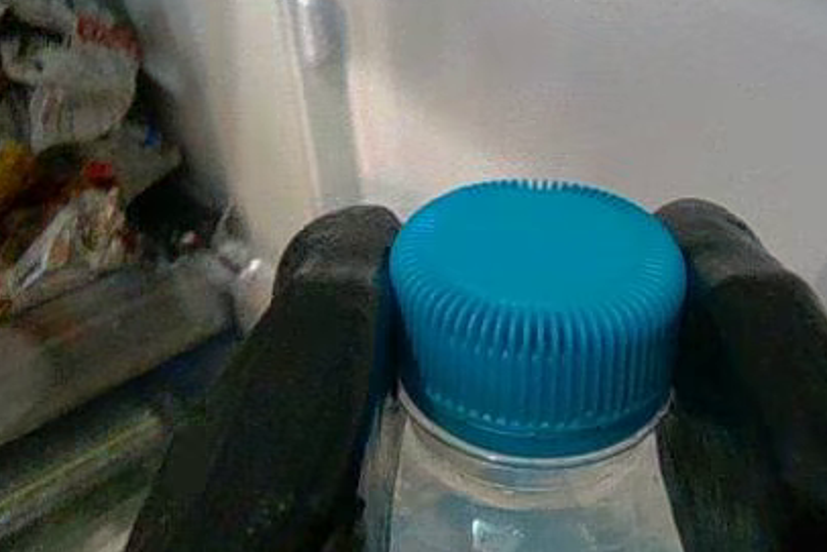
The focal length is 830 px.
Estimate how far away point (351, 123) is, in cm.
39.8
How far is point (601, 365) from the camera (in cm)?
7.2
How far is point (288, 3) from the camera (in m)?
0.368
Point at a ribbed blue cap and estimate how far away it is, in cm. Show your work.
Location: (540, 290)
Opposite edges: (404, 318), (677, 318)
Apparent size = 677 − 404 = 273 px
Actual size ≈ 2.5 cm
Distance from the camera = focal length × actual size ÷ apparent size = 830 × 2.5 ÷ 273 = 7.6 cm
